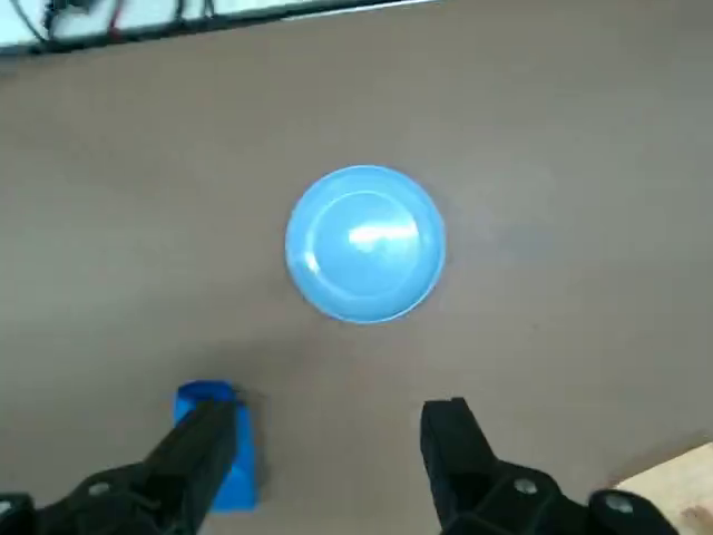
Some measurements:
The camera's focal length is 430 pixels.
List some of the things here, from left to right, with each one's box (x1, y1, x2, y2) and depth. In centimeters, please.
blue plate: [285, 165, 446, 323]; 55.6 cm
light wooden board: [617, 442, 713, 535]; 57.0 cm

